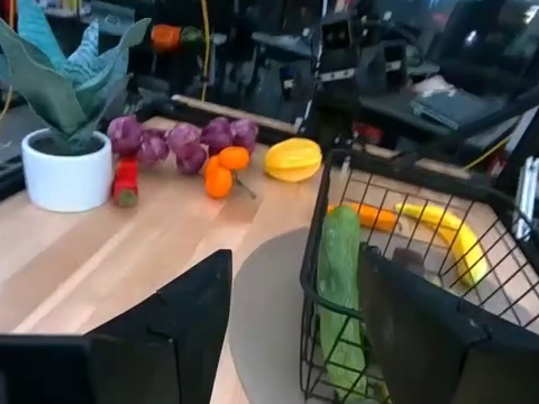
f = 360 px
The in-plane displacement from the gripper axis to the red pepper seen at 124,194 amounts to 18.9 centimetres left and 9.0 centimetres down.
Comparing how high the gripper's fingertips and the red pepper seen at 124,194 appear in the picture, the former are lower.
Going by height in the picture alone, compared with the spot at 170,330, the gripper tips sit higher.
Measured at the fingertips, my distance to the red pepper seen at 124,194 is 40.1 centimetres.
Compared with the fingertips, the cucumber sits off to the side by 6.0 centimetres right.
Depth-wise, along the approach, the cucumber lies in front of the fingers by 21.0 centimetres.
